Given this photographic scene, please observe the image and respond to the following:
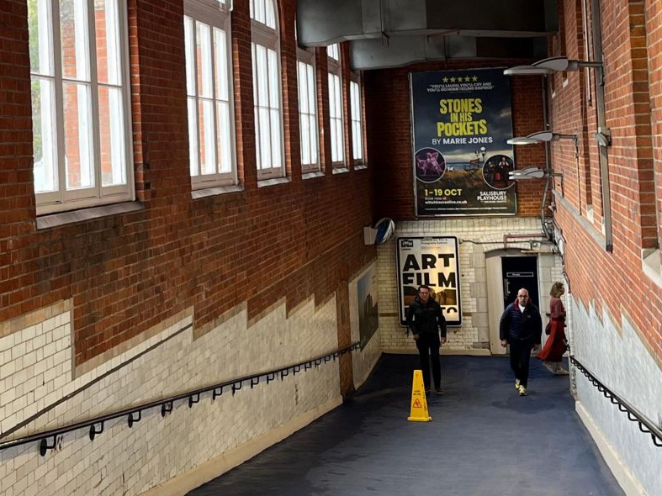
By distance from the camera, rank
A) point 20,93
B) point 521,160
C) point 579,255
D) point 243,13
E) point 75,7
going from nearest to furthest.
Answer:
point 20,93 < point 75,7 < point 243,13 < point 579,255 < point 521,160

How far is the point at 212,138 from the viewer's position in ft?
30.1

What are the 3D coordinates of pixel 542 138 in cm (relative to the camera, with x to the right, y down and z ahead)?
(177, -94, 982)

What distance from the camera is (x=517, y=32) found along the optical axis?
12.3 metres

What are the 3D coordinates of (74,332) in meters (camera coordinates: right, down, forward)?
(-1.32, 0.44, 5.77)

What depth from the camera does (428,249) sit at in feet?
66.2

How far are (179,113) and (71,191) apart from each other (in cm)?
183

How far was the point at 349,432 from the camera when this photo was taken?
11631 mm

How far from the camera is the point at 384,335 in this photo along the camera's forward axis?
2040 centimetres

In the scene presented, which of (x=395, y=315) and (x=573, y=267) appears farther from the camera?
(x=395, y=315)

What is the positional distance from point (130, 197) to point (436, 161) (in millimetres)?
13420

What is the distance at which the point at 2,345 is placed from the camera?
4.98 m

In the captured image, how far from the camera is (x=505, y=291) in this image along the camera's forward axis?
2034 centimetres

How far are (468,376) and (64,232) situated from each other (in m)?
12.3

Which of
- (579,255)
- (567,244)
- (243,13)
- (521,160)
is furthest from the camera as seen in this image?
(521,160)

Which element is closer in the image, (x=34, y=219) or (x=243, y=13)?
(x=34, y=219)

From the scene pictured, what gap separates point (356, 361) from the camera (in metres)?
16.4

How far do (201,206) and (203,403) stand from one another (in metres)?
1.42

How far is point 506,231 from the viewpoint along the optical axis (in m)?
20.1

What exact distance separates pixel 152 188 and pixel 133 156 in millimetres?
250

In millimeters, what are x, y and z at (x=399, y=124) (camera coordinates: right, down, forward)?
(1185, -2183, 20051)

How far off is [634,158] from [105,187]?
9.76ft

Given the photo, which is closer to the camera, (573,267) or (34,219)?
(34,219)
